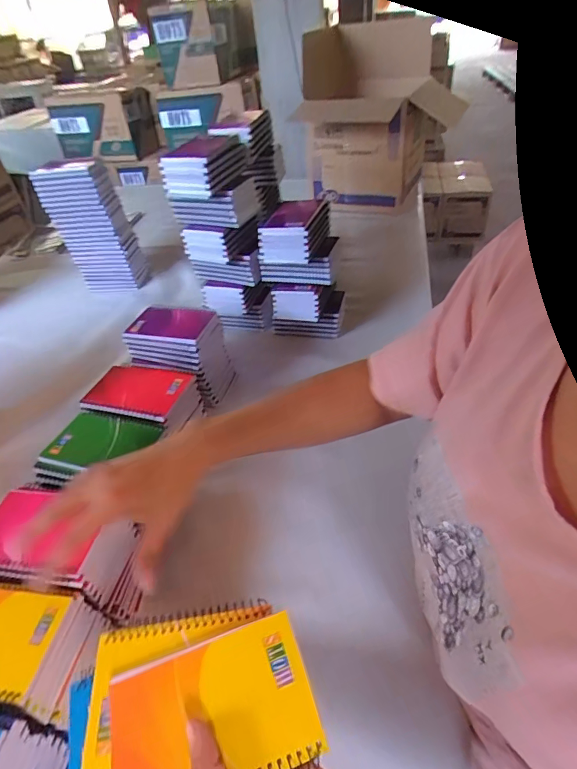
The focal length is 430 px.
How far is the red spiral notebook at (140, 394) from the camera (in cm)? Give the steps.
Opposite edges: (96, 383), (199, 402)
Physical size ≈ 14.1 cm
Size in the image = √((199 − 96)² + (402 − 383)²) = 105 px
Distance = focal length × physical size / size in the image = 430 × 14.1 / 105 = 57.7 cm
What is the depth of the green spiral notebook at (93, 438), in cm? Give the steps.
Opposite edges: (38, 463), (152, 423)
Physical size ≈ 14.5 cm
Size in the image = √((152 − 38)² + (463 − 423)²) = 121 px
Distance = focal length × physical size / size in the image = 430 × 14.5 / 121 = 51.5 cm
